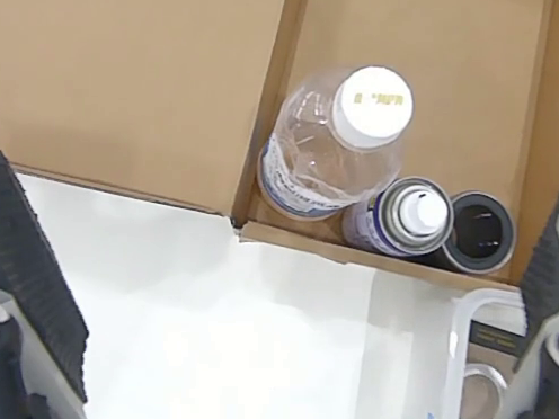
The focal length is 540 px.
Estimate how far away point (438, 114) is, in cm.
41.3
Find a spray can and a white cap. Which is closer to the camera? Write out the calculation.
Spray can: pixel (411, 217), depth: about 29.8 cm
White cap: pixel (371, 101), depth: about 21.2 cm
Depths: 21.2 < 29.8
Closer to the camera: white cap
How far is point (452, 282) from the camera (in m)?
0.33
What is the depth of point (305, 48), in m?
0.41
